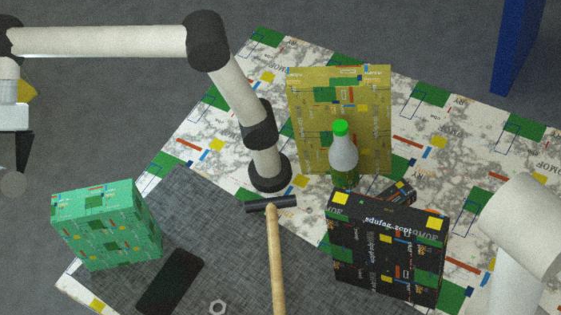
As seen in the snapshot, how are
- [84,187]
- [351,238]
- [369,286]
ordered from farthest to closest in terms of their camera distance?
[84,187] → [369,286] → [351,238]

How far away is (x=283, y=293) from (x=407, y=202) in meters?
0.32

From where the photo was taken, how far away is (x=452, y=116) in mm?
1621

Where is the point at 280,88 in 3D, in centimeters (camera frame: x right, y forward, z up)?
(0.1, 173.3, 16.7)

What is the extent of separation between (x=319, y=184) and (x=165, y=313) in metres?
0.42

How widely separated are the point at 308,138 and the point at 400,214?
34.8 centimetres

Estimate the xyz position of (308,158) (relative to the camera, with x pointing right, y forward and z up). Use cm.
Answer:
(5.9, 152.8, -0.2)

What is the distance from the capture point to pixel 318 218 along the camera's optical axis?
1517 millimetres

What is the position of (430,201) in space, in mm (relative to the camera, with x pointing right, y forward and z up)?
(317, 1505, -93)

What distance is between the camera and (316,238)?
1.49 meters

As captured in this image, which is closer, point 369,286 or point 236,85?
point 236,85

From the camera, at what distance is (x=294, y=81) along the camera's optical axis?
1342 mm

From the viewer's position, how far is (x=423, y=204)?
1.50m

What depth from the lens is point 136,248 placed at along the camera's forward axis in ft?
4.81

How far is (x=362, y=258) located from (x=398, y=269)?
0.222 feet

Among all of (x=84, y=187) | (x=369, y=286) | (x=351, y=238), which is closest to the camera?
(x=351, y=238)

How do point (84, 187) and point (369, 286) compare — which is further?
point (84, 187)

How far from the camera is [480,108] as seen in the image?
1622 mm

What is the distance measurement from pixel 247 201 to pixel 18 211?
1577 millimetres

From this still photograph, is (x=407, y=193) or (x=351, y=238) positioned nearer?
(x=351, y=238)

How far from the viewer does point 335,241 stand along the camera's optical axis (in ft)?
4.22

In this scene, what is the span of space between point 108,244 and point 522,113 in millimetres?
1856

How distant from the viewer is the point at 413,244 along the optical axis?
1181 millimetres
